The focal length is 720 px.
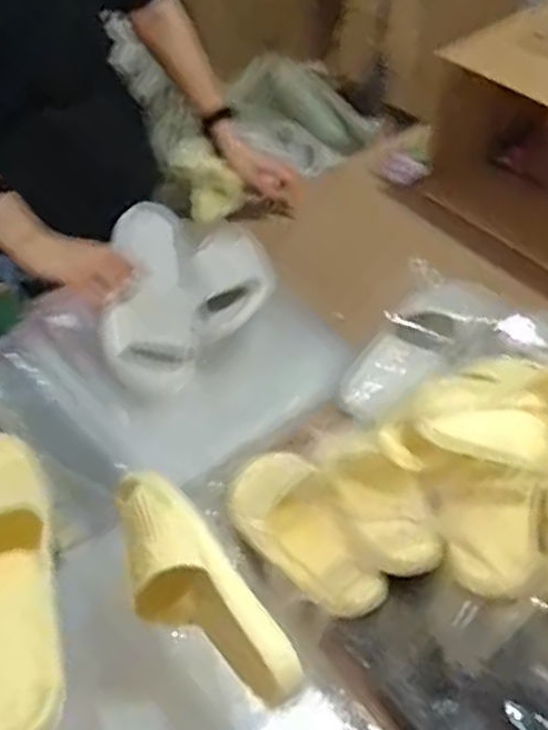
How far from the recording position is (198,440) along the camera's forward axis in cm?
100.5

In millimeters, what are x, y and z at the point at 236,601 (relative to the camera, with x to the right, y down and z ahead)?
(-29, 184, 554)

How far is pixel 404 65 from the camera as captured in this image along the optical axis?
2.07 meters

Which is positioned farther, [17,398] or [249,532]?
[17,398]

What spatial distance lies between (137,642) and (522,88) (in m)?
0.92

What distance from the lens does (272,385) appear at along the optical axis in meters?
1.03

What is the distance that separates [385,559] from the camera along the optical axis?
0.69 metres

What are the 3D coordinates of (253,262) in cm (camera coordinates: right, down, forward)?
(-2.6, -13.4, 94.5)

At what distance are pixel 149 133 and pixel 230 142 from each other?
0.950 feet

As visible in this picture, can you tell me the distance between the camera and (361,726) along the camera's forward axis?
2.083 ft

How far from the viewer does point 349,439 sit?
0.78 meters

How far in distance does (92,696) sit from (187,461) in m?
0.37

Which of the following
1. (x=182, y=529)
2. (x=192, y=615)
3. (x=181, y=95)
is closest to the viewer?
(x=182, y=529)

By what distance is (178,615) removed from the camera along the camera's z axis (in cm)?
64.6

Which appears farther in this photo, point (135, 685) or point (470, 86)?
point (470, 86)

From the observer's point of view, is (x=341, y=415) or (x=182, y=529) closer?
(x=182, y=529)

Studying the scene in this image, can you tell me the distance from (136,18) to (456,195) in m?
0.58

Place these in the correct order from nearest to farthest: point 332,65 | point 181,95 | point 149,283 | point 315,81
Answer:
point 149,283 → point 181,95 → point 315,81 → point 332,65

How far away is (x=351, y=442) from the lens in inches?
30.75

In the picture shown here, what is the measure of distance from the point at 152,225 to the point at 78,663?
0.53m

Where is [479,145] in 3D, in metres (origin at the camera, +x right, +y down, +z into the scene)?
(0.330, -0.352, 1.155)

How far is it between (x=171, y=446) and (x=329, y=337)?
27.2cm

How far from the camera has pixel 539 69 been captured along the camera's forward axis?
1.04 m
